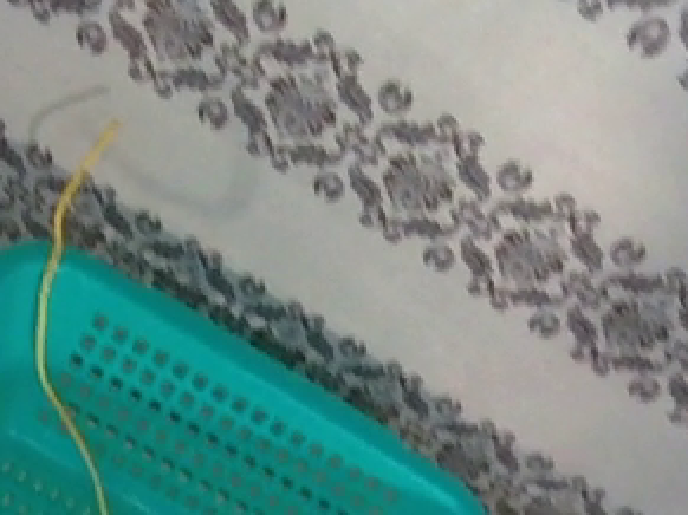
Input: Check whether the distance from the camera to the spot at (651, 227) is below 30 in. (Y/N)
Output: Y
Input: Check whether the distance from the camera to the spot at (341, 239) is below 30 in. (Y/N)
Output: Y
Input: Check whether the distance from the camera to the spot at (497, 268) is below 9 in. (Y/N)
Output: N
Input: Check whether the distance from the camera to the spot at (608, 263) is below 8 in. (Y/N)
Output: N
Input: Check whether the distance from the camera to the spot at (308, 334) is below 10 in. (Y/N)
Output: N
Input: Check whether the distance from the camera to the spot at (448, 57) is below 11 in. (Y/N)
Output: N
